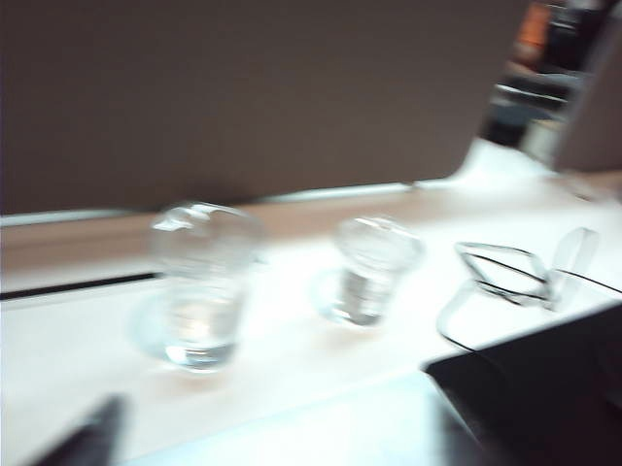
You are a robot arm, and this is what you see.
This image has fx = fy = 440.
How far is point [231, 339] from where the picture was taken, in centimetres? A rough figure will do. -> About 46 cm.
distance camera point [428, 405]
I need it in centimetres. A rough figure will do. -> Around 41 cm.
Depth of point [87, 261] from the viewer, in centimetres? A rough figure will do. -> That's 53 cm.
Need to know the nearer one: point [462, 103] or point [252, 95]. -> Point [252, 95] is in front.
